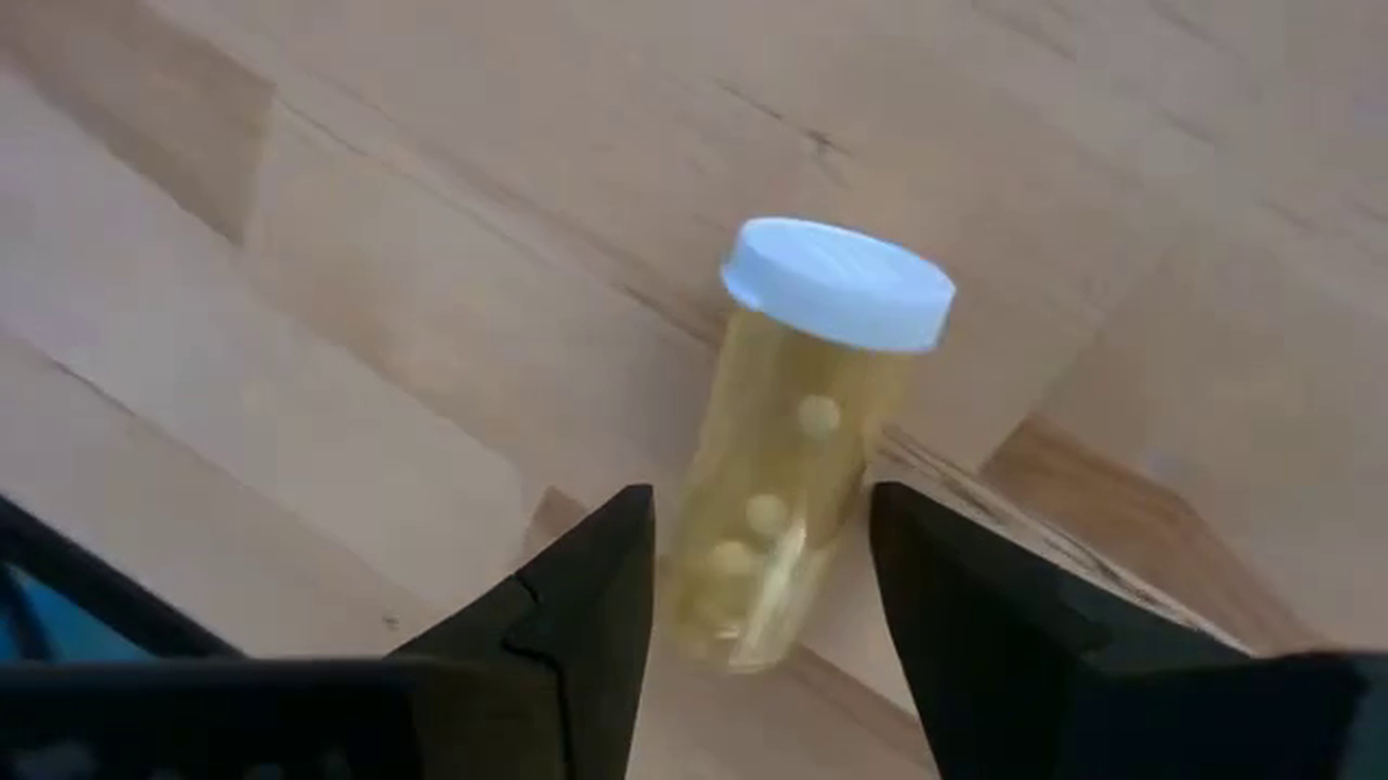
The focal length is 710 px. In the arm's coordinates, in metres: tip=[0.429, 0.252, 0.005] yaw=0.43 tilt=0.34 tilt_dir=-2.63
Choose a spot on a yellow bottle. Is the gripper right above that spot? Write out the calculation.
Yellow bottle: pixel (801, 443)
Spot straight below the gripper: (775, 510)
Offset right in the picture ≈ 0.004 m
Offset up in the picture ≈ 0.017 m
Picture right, in the arm's axes = (cos(yaw), sin(yaw)) = (cos(0.43), sin(0.43)) = (0.909, 0.417)
Picture up, in the arm's axes = (-sin(yaw), cos(yaw)) = (-0.417, 0.909)
Move = offset right * picture right + offset up * picture up = 0.004 * (0.909, 0.417) + 0.017 * (-0.417, 0.909) = (-0.003, 0.017) m
Goal = tip + move = (0.429, 0.252) + (-0.003, 0.017) = (0.426, 0.269) m
Distance to move = sqrt((-0.003)^2 + 0.017^2) = 0.017 m
Lined up (within 0.02 m)? 0.017 < 0.02, so yes
